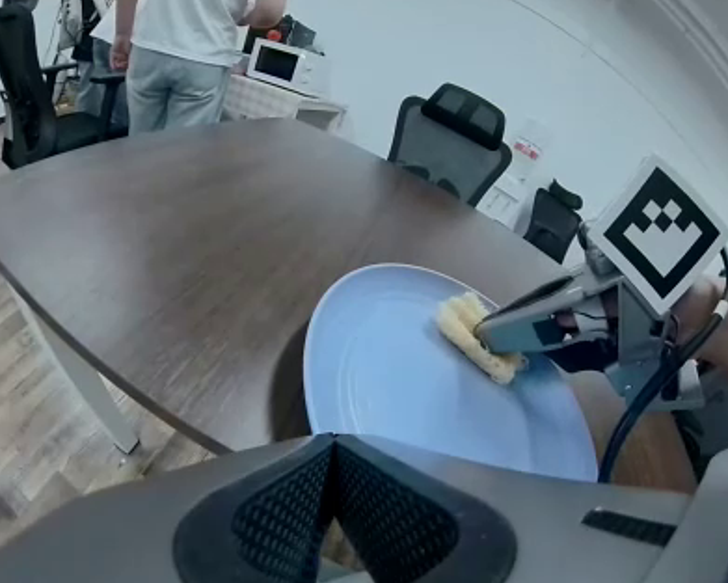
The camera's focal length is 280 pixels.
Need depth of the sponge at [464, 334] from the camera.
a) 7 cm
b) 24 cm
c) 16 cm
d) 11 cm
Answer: b) 24 cm
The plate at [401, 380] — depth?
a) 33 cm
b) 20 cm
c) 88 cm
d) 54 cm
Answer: b) 20 cm
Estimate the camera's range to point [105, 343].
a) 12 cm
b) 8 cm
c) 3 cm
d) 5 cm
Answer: a) 12 cm
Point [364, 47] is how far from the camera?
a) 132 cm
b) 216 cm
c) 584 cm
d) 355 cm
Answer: b) 216 cm
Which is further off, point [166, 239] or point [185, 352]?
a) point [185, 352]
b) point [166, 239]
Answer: b) point [166, 239]
